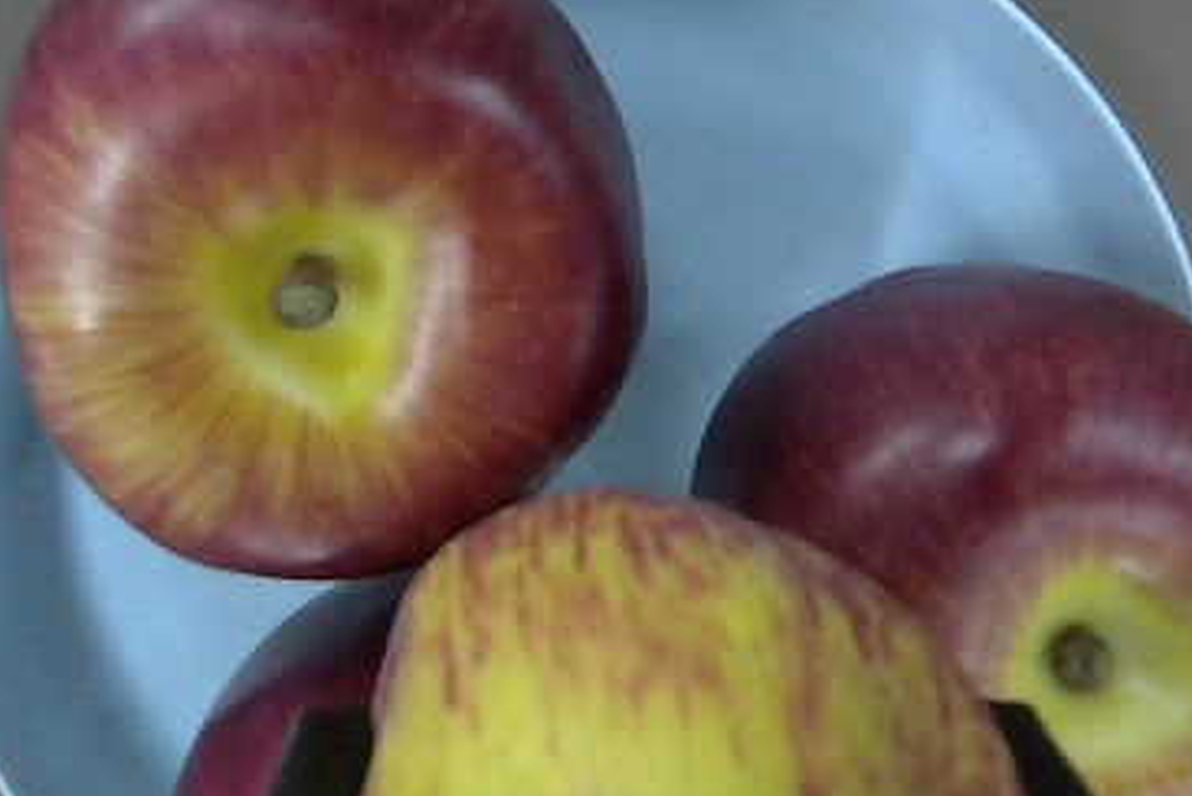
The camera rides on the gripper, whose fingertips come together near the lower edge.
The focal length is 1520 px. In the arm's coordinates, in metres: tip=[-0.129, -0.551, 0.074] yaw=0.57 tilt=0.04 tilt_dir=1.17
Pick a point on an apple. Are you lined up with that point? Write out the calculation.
Apple: pixel (316, 185)
Going straight down, the gripper lands at: (610, 562)
Gap right in the picture ≈ -0.034 m
Gap up in the picture ≈ 0.063 m
Picture right, in the arm's axes = (cos(yaw), sin(yaw)) = (cos(0.57), sin(0.57)) = (0.842, 0.540)
Picture up, in the arm's axes = (-sin(yaw), cos(yaw)) = (-0.540, 0.842)
Move = gap right × picture right + gap up × picture up = -0.034 × (0.842, 0.540) + 0.063 × (-0.540, 0.842) = (-0.063, 0.035) m
New position = tip + move = (-0.129, -0.551) + (-0.063, 0.035) = (-0.192, -0.516) m
Distance to move = √((-0.063)² + 0.035²) = 0.072 m
Lined up (within 0.02 m)? 0.072 ≥ 0.02, so no
